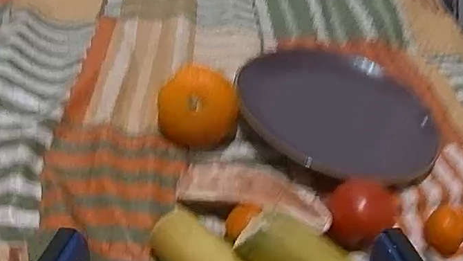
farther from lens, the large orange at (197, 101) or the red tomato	The large orange
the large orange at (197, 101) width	62 mm
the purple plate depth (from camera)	378 mm
